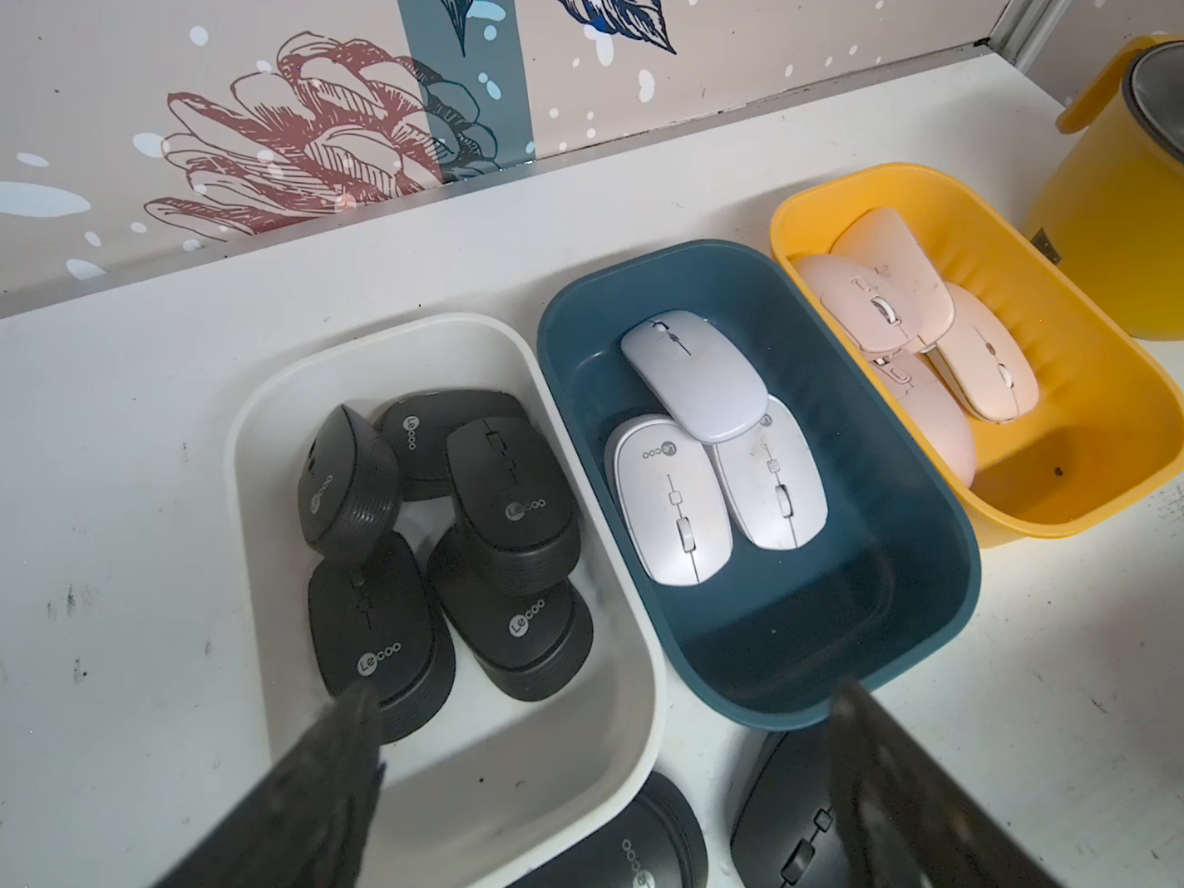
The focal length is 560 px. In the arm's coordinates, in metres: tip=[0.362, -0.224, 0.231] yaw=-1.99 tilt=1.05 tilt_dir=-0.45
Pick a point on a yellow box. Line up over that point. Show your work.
Yellow box: at (1105, 438)
Where the gripper would land: (580, 756)
Offset right in the image ~ 0.329 m
Offset up in the image ~ 0.156 m
Image right, in the arm's axes = (cos(yaw), sin(yaw)) = (cos(-1.99), sin(-1.99)) = (-0.407, -0.913)
Image up, in the arm's axes = (-sin(yaw), cos(yaw)) = (0.913, -0.407)
Move = offset right * image right + offset up * image up = 0.329 * (-0.407, -0.913) + 0.156 * (0.913, -0.407) = (0.009, -0.364) m
Goal = tip + move = (0.362, -0.224) + (0.009, -0.364) = (0.371, -0.588) m
Distance to move = sqrt(0.009**2 + (-0.364)**2) = 0.364 m
Lined up before moving (within 0.02 m)? 0.364 >= 0.02, so no
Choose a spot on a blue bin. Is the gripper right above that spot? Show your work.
Blue bin: at (839, 609)
Where the gripper would land: (580, 756)
Offset right in the image ~ 0.144 m
Offset up in the image ~ 0.064 m
Image right, in the arm's axes = (cos(yaw), sin(yaw)) = (cos(-1.99), sin(-1.99)) = (-0.407, -0.913)
Image up, in the arm's axes = (-sin(yaw), cos(yaw)) = (0.913, -0.407)
Move = offset right * image right + offset up * image up = 0.144 * (-0.407, -0.913) + 0.064 * (0.913, -0.407) = (0.000, -0.158) m
Goal = tip + move = (0.362, -0.224) + (0.000, -0.158) = (0.362, -0.382) m
Distance to move = sqrt(0.000**2 + (-0.158)**2) = 0.158 m
Lined up (within 0.02 m)? 0.158 >= 0.02, so no
